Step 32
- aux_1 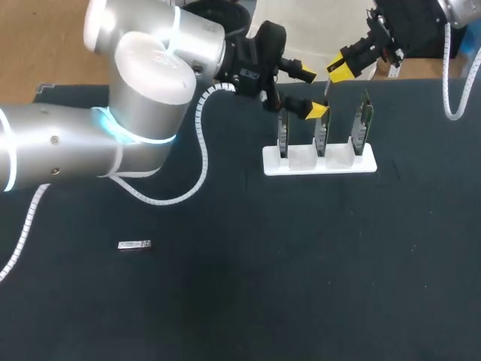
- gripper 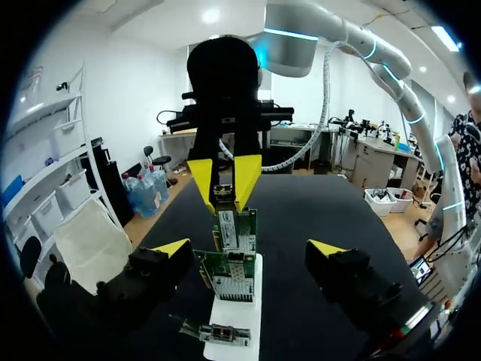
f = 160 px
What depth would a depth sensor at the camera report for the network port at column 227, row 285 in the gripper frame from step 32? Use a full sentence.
The network port at column 227, row 285 in the gripper frame from step 32 has a depth from the camera of 6.7 inches.
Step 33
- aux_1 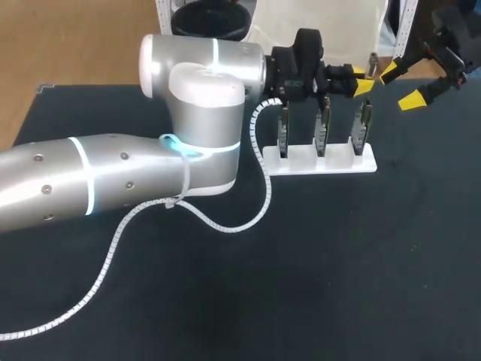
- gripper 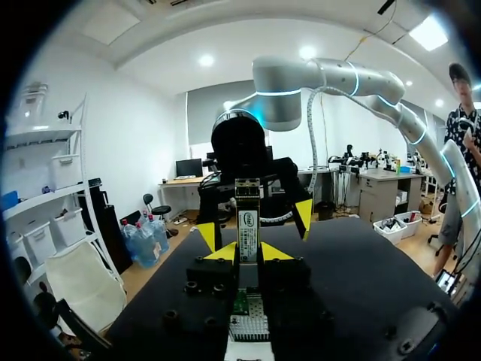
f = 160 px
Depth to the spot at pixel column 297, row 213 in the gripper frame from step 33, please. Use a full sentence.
The depth of the spot at pixel column 297, row 213 in the gripper frame from step 33 is 6.1 inches.
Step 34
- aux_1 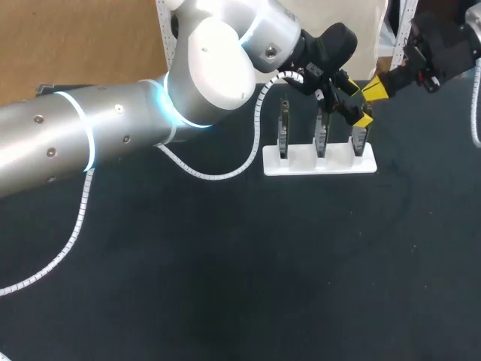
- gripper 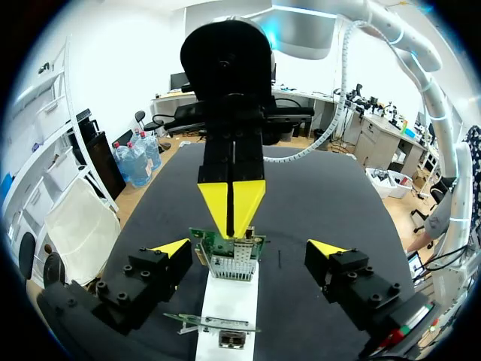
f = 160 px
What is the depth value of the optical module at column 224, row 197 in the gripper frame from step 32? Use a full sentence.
From where the picture was taken, the optical module at column 224, row 197 in the gripper frame from step 32 is about 4.6 inches away.
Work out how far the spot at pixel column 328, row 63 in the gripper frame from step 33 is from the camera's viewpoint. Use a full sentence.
Seen from the camera, the spot at pixel column 328, row 63 in the gripper frame from step 33 lies at a depth of 9.3 inches.
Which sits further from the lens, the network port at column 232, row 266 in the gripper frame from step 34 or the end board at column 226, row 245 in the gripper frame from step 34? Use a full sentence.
Comparing the network port at column 232, row 266 in the gripper frame from step 34 and the end board at column 226, row 245 in the gripper frame from step 34, the more distant object is the network port.
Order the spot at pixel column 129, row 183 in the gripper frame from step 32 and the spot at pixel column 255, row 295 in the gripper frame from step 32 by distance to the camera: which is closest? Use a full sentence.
For the spot at pixel column 129, row 183 in the gripper frame from step 32 versus the spot at pixel column 255, row 295 in the gripper frame from step 32, closer to the camera is the spot at pixel column 255, row 295 in the gripper frame from step 32.
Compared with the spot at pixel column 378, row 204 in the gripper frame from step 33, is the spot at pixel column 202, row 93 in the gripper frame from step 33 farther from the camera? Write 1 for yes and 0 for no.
1
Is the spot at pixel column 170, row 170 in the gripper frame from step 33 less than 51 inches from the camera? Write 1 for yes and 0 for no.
0
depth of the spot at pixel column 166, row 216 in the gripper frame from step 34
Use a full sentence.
The spot at pixel column 166, row 216 in the gripper frame from step 34 has a depth from the camera of 12.5 inches.
